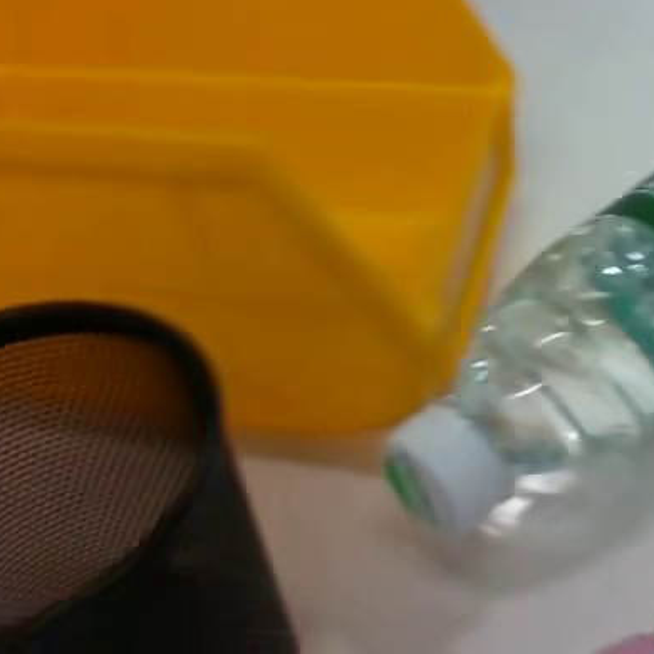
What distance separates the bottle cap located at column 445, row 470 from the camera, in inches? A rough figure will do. The depth is 10 in.
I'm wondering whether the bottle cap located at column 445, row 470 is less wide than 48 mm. yes
